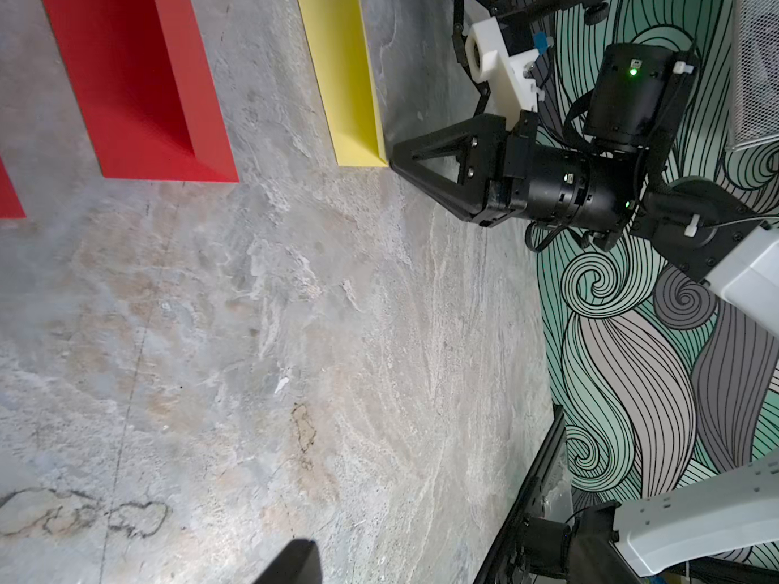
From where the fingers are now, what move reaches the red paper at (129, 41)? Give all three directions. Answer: 0.137 m left, 0.123 m up and 0.141 m forward in the gripper frame.
